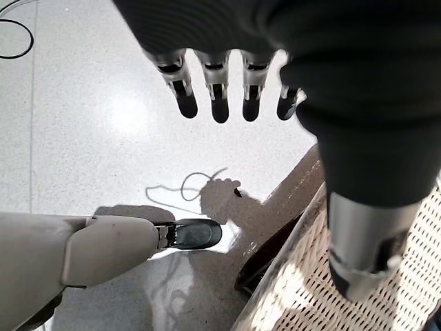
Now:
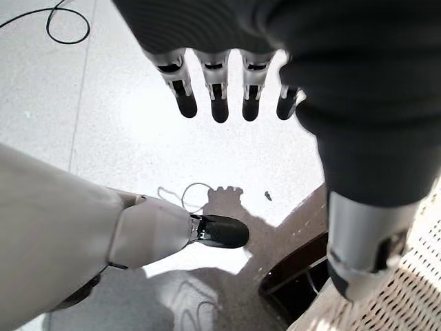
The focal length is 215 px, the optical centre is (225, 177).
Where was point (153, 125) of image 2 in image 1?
[113, 135]
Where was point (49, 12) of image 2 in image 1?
out of view
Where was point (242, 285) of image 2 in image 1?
[220, 280]
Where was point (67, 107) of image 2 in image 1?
[20, 126]
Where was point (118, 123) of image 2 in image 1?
[76, 137]
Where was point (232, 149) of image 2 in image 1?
[197, 151]
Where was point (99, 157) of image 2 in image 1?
[60, 175]
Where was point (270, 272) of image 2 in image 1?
[245, 265]
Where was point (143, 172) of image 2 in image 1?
[109, 185]
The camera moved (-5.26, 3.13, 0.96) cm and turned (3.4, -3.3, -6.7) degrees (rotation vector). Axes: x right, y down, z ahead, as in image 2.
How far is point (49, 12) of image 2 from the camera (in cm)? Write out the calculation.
Same point in image 1: out of view, so can't triangulate
Estimated depth ~ 60.3 cm
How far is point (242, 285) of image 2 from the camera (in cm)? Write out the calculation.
Same point in image 1: (220, 280)
Lens distortion: small
Corrected for the turn = (220, 280) rotated by (-3.4, 3.3, 6.7) degrees = (219, 295)
Parallax in x = 219 - 242 = -23 px
Pixels from centre = 219 - 225 = -6 px
Depth = (focal length * move right - pixels from centre * move ahead) / parallax = (215 * (-5.26) - (-6) * 0.96) / (-23) = (-1130.9 - (-5.76)) / (-23) = -1125.14 / (-23) = 48.9 cm
